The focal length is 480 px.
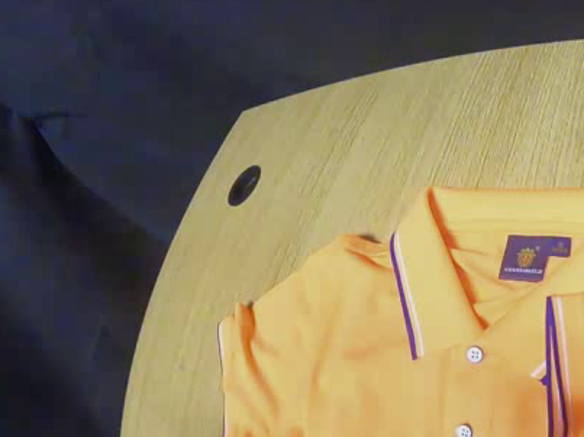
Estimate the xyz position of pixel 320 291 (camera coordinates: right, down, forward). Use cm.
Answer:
(2.0, 5.8, 33.0)

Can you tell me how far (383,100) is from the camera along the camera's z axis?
420 mm

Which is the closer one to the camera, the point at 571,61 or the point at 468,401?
the point at 468,401

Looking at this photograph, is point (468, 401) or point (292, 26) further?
point (292, 26)

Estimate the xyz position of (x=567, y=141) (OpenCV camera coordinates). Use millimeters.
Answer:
(164, -60, 248)

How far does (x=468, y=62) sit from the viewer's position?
1.195 ft

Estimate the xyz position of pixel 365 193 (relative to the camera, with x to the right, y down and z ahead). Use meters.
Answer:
(0.058, -0.022, 0.362)

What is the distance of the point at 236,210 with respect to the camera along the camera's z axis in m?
0.510

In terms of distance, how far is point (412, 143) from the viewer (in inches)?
13.91

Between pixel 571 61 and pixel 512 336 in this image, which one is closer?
pixel 512 336

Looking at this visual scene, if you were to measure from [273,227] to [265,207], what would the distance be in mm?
37

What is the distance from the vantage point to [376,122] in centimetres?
40.6

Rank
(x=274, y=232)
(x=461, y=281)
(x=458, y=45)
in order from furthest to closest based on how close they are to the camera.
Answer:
(x=274, y=232)
(x=458, y=45)
(x=461, y=281)

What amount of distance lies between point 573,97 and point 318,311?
9.60 inches

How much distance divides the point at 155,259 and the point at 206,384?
440 mm

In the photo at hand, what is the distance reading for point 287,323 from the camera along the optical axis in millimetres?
352

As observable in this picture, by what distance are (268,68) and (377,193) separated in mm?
276

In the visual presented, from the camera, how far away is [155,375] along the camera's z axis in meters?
0.510

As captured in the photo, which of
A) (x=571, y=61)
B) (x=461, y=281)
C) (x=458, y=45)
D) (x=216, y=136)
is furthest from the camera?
(x=216, y=136)

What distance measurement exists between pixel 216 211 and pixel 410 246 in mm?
317

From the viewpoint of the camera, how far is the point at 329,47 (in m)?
0.447

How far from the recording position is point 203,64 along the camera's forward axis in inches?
22.64

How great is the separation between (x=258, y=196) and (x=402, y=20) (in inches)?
9.26
